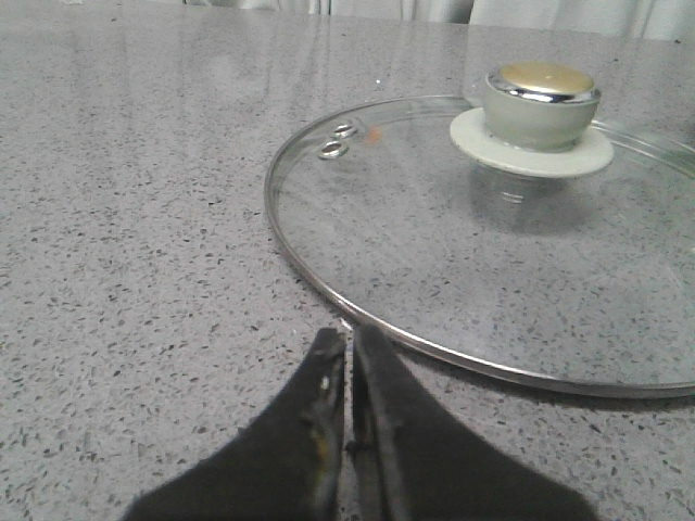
Range to the surface at (x=177, y=402)? Tell me briefly. Answer: The depth is 0.158 meters.
Which has the larger depth value, the surface at (x=598, y=96) or the surface at (x=666, y=216)? Tell me briefly. Answer: the surface at (x=666, y=216)
How far into the scene is the surface at (x=403, y=390), counting from the camera? Tell me briefly. Answer: Depth: 0.083 meters.
distance from camera to the surface at (x=294, y=467)? Tell me briefly. Answer: 0.064 meters or so.
Find the distance between the surface at (x=95, y=79) and the camera. Tell me briefly. Answer: Depth: 0.383 meters.
